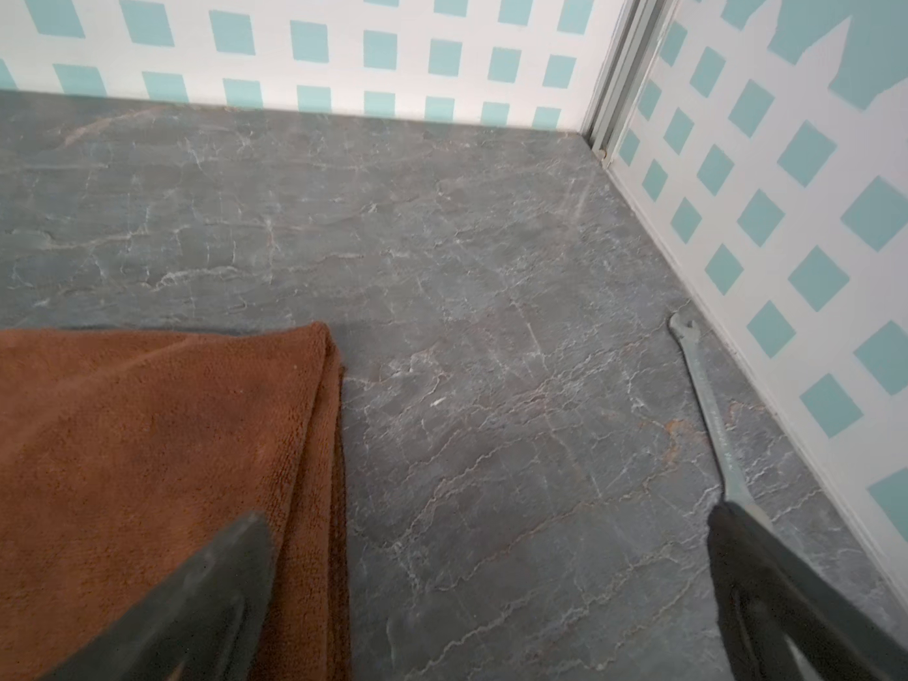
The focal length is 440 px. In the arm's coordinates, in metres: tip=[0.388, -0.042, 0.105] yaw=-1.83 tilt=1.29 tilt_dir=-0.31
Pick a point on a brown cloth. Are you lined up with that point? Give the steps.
Brown cloth: at (71, 454)
Going straight down, the gripper lands at: (441, 654)
Offset right in the picture ≈ -0.133 m
Offset up in the picture ≈ 0.039 m
Picture right, in the arm's axes = (cos(yaw), sin(yaw)) = (cos(-1.83), sin(-1.83)) = (-0.256, -0.967)
Picture up, in the arm's axes = (-sin(yaw), cos(yaw)) = (0.967, -0.256)
Move = offset right · picture right + offset up · picture up = -0.133 · (-0.256, -0.967) + 0.039 · (0.967, -0.256) = (0.072, 0.119) m
New position = tip + move = (0.388, -0.042) + (0.072, 0.119) = (0.460, 0.077) m
Length of the move = √(0.072² + 0.119²) = 0.139 m
Lined up (within 0.02 m)? 0.139 ≥ 0.02, so no
